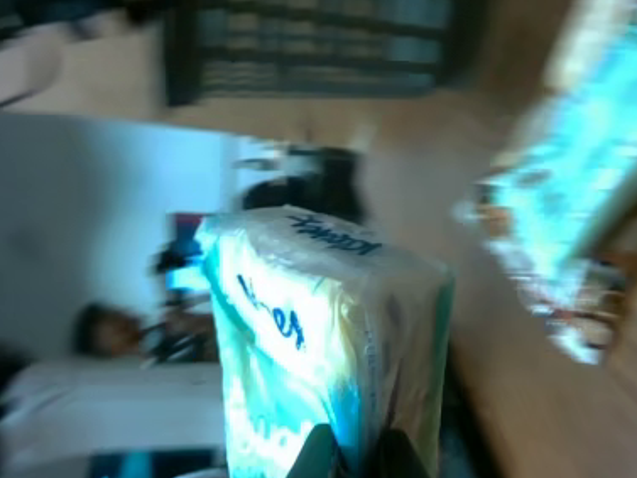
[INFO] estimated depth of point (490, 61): 486 millimeters
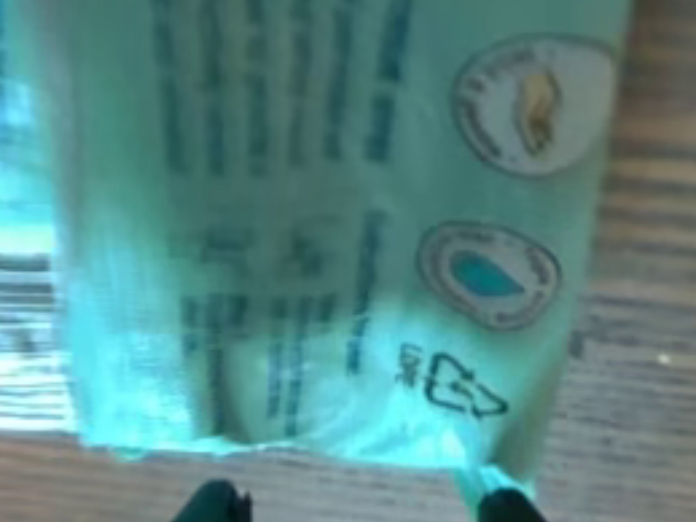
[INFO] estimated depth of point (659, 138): 88 millimeters
